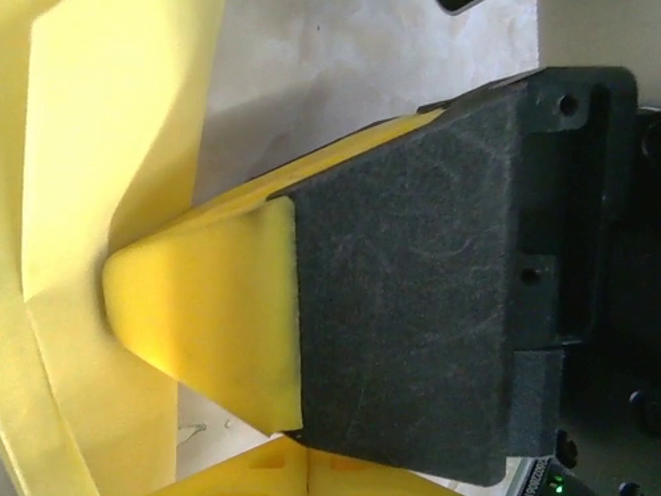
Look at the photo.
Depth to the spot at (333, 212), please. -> Approximately 6.6 centimetres.
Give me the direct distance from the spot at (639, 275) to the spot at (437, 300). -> Approximately 3.2 centimetres.
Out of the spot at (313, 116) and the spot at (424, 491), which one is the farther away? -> The spot at (313, 116).
